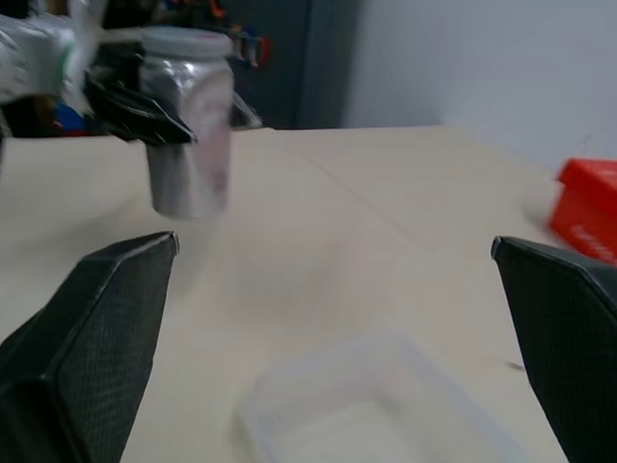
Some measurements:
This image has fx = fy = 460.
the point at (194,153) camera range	29.2 cm.
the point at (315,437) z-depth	25.5 cm.
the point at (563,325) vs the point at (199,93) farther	The point at (199,93).
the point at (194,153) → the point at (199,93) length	3.8 cm.
